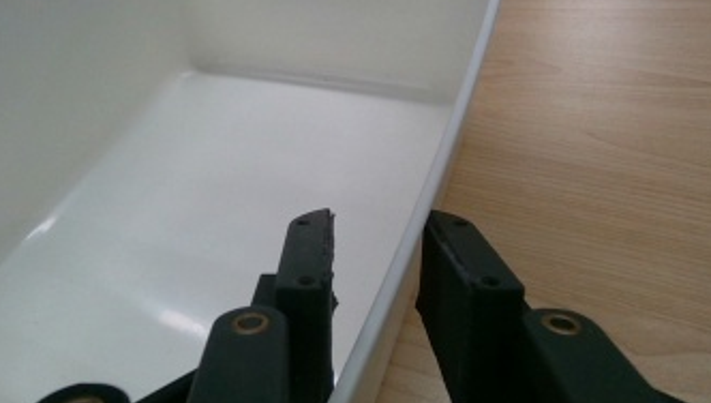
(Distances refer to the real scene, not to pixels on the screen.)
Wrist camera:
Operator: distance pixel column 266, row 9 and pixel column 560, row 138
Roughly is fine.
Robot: about 17 centimeters
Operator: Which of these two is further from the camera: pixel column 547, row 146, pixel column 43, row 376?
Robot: pixel column 547, row 146
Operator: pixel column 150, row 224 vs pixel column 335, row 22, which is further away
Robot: pixel column 335, row 22
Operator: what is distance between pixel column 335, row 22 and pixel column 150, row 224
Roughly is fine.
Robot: about 14 centimeters
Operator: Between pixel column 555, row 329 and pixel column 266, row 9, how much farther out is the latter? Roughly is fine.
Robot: about 19 centimeters
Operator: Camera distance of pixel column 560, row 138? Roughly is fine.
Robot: about 23 centimeters
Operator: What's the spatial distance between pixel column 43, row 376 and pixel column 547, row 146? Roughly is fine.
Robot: about 24 centimeters
